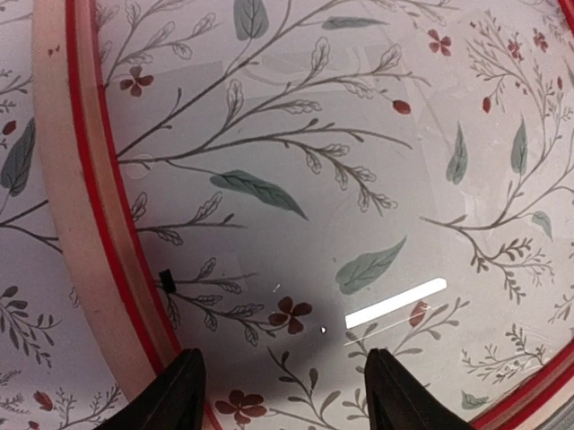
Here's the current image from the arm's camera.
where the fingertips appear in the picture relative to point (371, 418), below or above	above
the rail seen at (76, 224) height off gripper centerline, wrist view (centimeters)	up 5.0
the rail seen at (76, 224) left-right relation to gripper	left
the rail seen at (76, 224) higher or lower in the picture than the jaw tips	higher
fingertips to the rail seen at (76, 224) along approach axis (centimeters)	0.6
